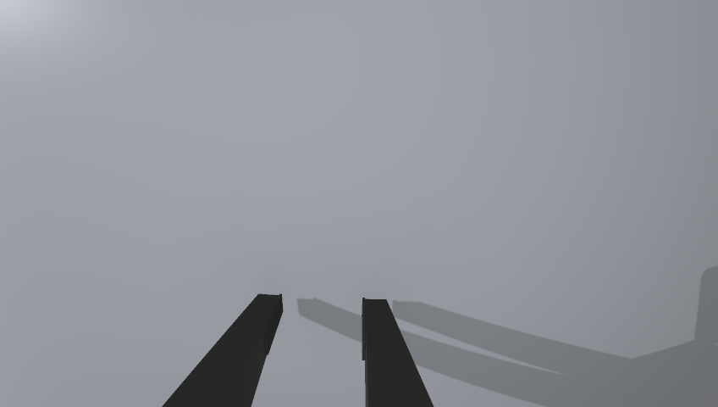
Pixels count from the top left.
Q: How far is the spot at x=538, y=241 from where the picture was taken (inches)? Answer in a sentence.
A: From the lens, the spot at x=538, y=241 is about 4.2 in away.
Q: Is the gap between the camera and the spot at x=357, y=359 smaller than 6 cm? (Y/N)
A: N
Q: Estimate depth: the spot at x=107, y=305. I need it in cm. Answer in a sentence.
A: In this image, the depth of the spot at x=107, y=305 is roughly 11.6 cm.
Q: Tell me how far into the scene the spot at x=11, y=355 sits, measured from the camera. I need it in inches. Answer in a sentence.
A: The spot at x=11, y=355 lies at roughly 5.3 in from the camera.
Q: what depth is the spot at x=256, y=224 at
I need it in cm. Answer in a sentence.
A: The spot at x=256, y=224 has a depth from the camera of 10.5 cm.
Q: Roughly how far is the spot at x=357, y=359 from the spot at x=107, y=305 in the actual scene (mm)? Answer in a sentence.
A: distance from the spot at x=357, y=359 to the spot at x=107, y=305 is roughly 105 mm
